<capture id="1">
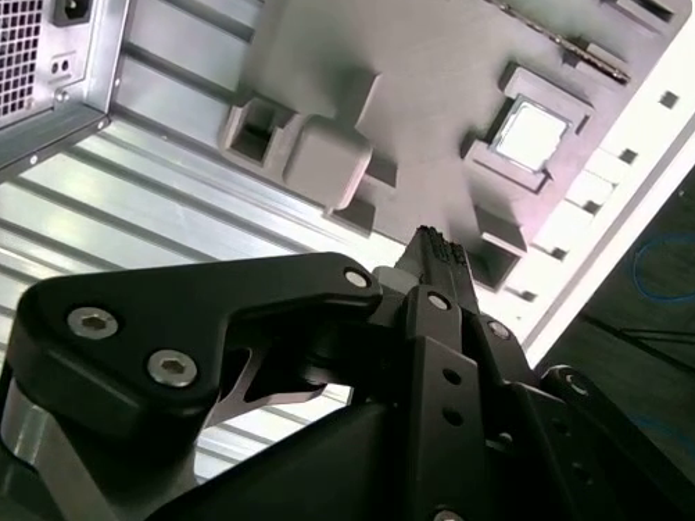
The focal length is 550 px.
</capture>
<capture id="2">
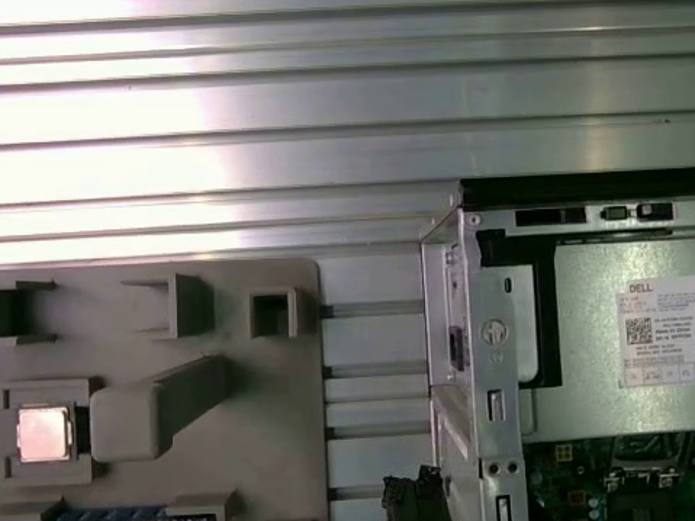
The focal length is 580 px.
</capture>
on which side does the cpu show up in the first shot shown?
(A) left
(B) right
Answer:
(B)
